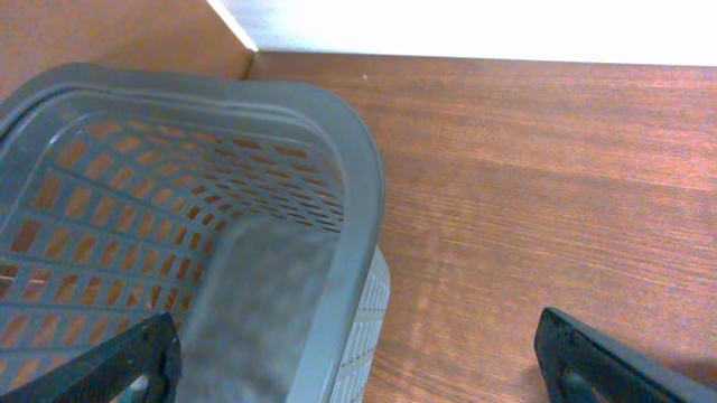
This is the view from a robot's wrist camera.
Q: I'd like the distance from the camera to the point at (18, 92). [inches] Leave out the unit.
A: 10.4
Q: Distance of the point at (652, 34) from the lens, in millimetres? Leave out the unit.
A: 392
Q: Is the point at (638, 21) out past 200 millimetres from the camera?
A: yes
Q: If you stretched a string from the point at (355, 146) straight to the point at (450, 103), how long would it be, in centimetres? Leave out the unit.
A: 35.6
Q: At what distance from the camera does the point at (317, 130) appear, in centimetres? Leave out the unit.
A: 17.7
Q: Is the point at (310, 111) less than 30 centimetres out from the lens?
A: yes
